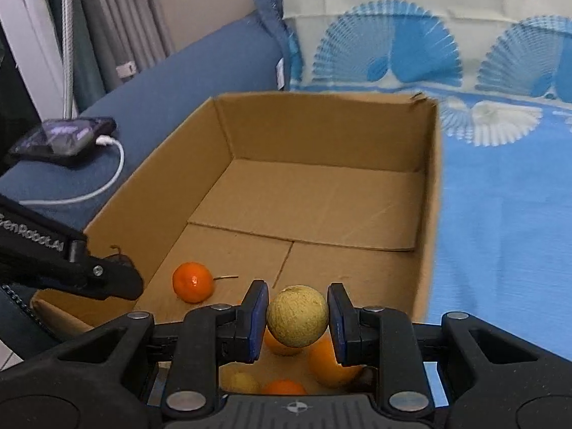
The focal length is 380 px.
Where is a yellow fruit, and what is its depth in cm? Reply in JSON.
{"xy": [297, 311], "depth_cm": 12.2}
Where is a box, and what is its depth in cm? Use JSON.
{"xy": [283, 188], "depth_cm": 45.9}
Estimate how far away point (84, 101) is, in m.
0.798
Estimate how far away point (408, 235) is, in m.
0.365
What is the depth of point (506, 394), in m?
0.054
